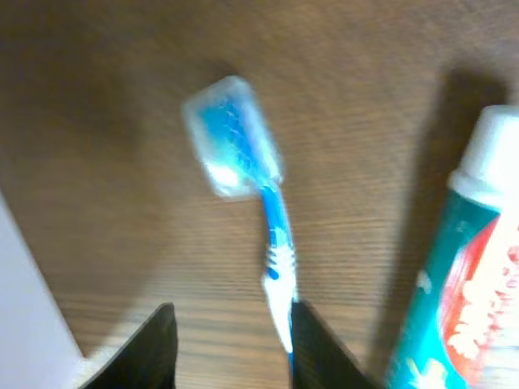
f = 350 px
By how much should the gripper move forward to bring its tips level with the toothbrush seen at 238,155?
about 3.9 centimeters

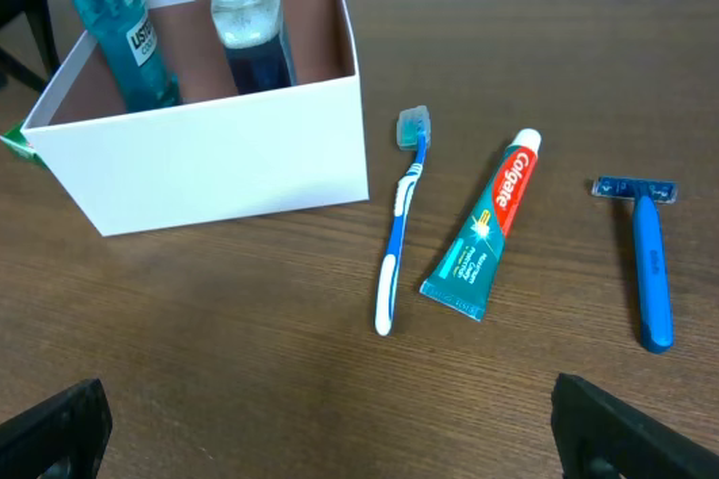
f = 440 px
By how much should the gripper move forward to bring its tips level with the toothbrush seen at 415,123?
about 26.1 centimeters

